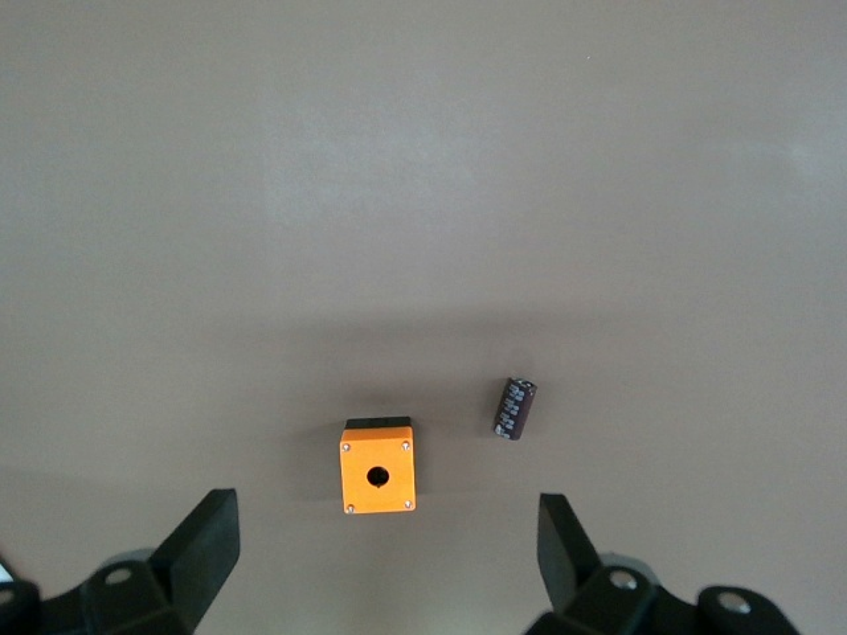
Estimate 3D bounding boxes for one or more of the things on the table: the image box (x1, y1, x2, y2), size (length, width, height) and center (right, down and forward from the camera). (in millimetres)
1. orange box: [339, 417, 417, 515], [82, 73, 63], [-47, 150, 537] mm
2. black cylindrical capacitor: [494, 378, 537, 441], [64, 29, 28], [96, 96, 552] mm

